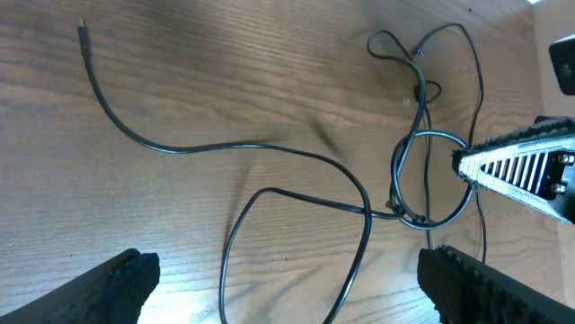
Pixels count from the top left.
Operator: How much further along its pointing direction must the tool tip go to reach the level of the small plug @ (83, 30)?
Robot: The small plug @ (83, 30) is 21.1cm ahead.
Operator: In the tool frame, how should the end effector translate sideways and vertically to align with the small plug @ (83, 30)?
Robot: You'd move 18.4cm left and 6.5cm up.
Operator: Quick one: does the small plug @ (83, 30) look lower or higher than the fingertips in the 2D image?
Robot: In the 2D image, the small plug @ (83, 30) appears higher than the fingertips.
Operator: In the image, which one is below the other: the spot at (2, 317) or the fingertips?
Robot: The spot at (2, 317) appears below the fingertips in the image.
